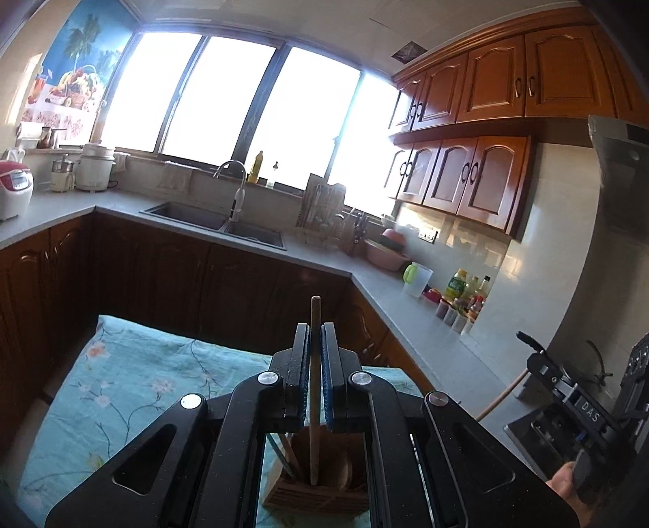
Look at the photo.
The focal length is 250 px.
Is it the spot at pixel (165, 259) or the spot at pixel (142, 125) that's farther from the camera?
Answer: the spot at pixel (142, 125)
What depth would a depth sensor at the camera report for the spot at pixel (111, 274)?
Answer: 102.3 cm
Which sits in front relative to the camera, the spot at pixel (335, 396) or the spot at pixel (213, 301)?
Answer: the spot at pixel (335, 396)
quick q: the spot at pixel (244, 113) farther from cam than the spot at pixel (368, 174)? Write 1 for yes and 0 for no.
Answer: 0
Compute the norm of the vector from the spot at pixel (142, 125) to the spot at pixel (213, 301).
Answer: 151.2 cm
